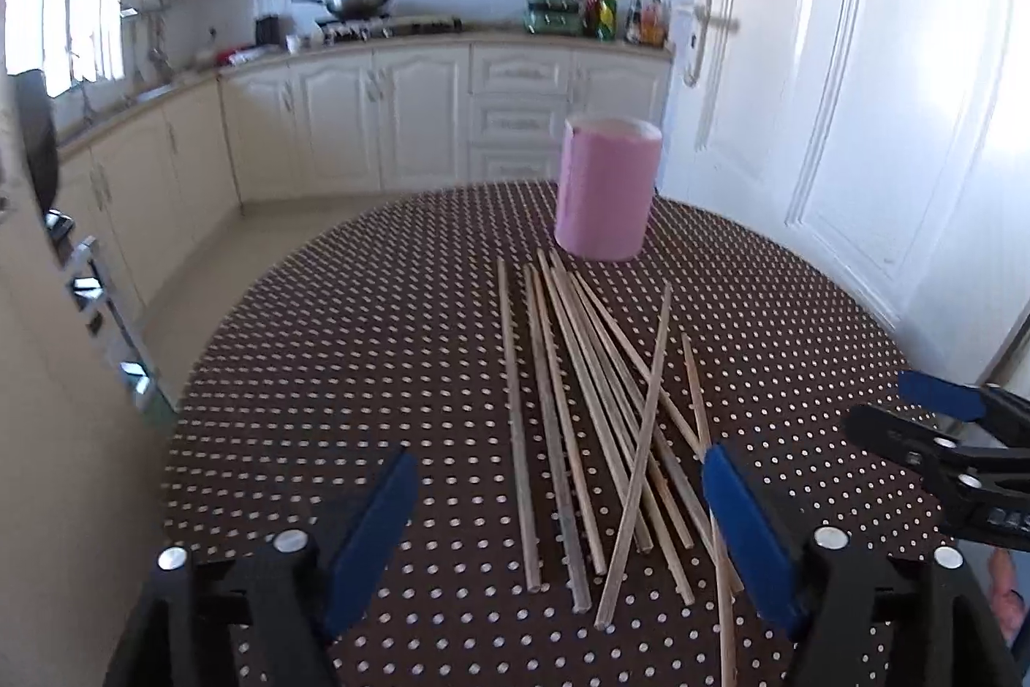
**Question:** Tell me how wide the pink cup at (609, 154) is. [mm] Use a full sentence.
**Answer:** The pink cup at (609, 154) is approximately 79 mm in width.

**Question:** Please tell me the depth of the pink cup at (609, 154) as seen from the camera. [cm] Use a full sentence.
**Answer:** The estimated depth of the pink cup at (609, 154) from the camera is 34.0 cm.

